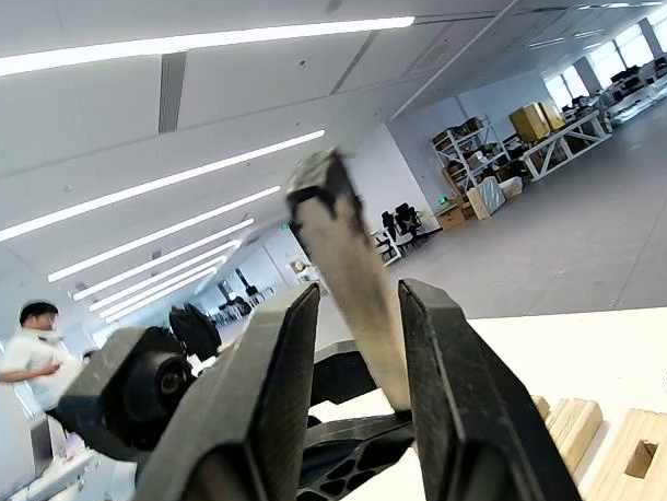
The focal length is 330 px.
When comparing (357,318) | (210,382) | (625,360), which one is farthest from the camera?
(625,360)

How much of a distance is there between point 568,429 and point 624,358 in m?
0.13

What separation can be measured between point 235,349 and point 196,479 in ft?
0.07

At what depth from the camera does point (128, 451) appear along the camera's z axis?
14.2 centimetres

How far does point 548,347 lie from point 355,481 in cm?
43.3

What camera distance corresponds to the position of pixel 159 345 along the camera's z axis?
162 mm

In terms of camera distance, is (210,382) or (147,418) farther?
(147,418)

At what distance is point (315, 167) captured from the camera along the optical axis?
100 mm

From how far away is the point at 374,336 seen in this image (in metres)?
0.11

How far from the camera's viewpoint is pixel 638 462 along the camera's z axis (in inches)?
8.74

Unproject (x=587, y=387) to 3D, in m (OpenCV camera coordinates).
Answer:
(0.279, 0.151, 0.342)

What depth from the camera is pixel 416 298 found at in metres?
0.08

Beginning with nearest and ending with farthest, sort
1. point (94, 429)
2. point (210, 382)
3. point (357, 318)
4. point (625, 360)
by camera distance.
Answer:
point (210, 382) < point (357, 318) < point (94, 429) < point (625, 360)

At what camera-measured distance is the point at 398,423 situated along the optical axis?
0.12 metres

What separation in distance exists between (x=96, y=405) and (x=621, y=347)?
496mm

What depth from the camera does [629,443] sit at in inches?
9.32

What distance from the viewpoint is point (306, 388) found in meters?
0.08

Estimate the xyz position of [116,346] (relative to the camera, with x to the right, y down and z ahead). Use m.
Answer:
(-0.099, 0.044, 0.156)

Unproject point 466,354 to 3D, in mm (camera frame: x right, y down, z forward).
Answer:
(25, 20, 60)

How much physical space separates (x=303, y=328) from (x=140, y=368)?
0.11 m

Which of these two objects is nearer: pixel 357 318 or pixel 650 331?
pixel 357 318

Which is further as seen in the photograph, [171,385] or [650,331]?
[650,331]

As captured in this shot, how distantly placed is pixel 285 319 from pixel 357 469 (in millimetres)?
90
